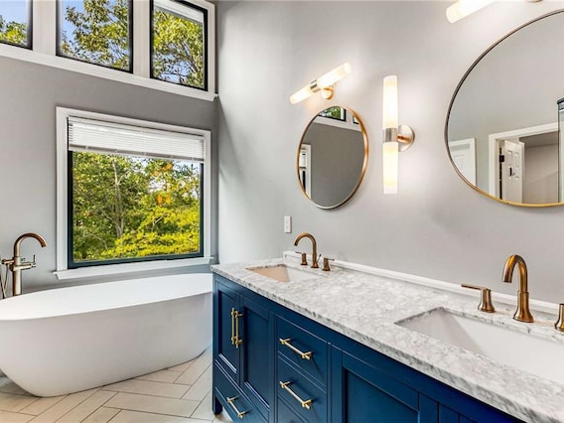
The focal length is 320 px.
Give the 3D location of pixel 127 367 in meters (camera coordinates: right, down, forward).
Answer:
(-1.11, 1.13, 2.31)

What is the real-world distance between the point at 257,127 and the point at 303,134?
714mm

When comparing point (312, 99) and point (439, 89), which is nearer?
point (439, 89)

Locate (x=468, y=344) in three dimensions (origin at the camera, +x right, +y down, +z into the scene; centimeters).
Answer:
(65, 46, 107)

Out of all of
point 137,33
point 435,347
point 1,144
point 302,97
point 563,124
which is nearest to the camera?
point 435,347

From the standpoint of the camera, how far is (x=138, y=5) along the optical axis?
3185mm

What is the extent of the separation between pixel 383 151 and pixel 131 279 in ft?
9.11

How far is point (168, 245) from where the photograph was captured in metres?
3.43

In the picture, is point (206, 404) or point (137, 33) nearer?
point (206, 404)

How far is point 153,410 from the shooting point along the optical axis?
6.54 feet

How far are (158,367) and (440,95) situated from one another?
2600 millimetres

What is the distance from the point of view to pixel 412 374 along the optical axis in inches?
30.4

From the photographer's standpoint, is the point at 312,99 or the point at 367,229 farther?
the point at 312,99

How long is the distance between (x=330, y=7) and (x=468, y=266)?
172 cm

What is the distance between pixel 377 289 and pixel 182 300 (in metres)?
1.58

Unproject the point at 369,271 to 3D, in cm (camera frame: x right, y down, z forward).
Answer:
(47, 32, 168)

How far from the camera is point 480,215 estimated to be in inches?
47.9

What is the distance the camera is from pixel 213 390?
197 centimetres

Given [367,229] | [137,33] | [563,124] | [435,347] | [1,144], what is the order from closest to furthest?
[435,347] < [563,124] < [367,229] < [1,144] < [137,33]

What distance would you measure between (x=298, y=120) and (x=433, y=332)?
5.38 feet

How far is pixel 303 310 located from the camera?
3.79 ft

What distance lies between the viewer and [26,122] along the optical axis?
271 cm

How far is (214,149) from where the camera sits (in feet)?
11.9
